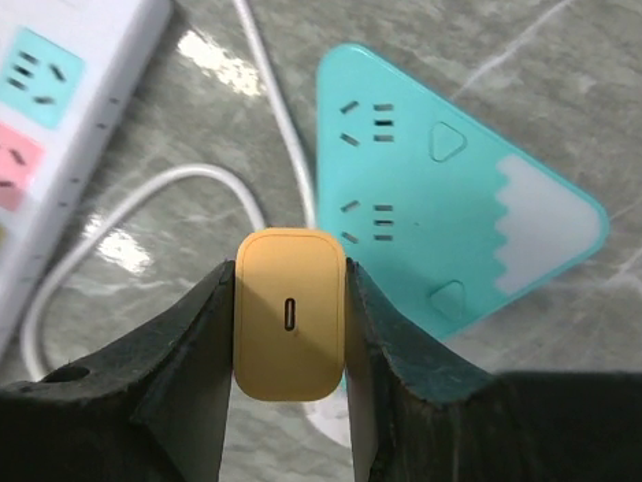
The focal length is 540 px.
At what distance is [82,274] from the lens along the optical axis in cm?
27.2

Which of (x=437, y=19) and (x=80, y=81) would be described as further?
(x=437, y=19)

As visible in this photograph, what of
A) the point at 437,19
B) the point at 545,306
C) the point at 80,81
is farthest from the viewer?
the point at 545,306

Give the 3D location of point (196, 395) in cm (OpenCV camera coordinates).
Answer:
(-2.2, 2.7, 9.7)

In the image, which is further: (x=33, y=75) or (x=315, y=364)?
(x=33, y=75)

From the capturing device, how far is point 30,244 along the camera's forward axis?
0.242 metres

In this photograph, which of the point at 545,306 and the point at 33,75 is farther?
the point at 545,306

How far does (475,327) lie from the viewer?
271 millimetres

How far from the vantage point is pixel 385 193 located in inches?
8.91

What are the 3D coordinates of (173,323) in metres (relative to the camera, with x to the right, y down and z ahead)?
(-0.027, 0.015, 0.100)

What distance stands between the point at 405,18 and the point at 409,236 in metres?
0.104

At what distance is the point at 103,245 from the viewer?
26.9cm

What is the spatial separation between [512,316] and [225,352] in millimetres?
185

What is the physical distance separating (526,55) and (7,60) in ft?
0.769

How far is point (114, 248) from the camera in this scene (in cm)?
26.9

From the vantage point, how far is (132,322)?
276 mm

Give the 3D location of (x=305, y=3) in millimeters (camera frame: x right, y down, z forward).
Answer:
(-7, -112, 247)

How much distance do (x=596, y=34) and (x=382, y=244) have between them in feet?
0.465

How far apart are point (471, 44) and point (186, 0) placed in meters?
0.137

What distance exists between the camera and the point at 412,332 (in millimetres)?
98

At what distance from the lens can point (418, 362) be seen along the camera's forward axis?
8.3cm

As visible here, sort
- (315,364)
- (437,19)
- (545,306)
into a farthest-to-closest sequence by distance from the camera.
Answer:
(545,306)
(437,19)
(315,364)

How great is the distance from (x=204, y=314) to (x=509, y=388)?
0.078m
